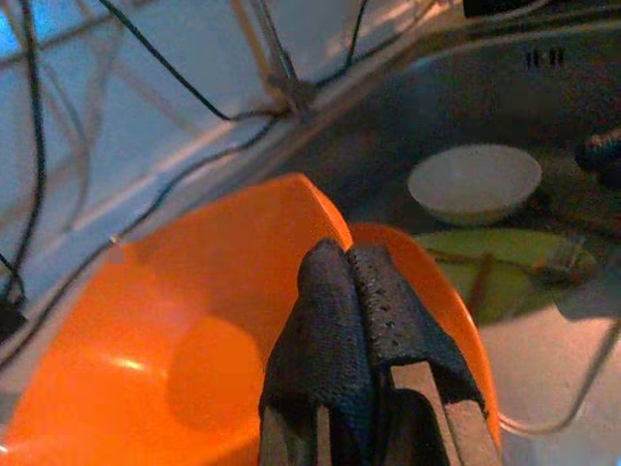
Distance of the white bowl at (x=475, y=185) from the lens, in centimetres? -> 51.3
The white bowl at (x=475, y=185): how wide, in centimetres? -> 16.1
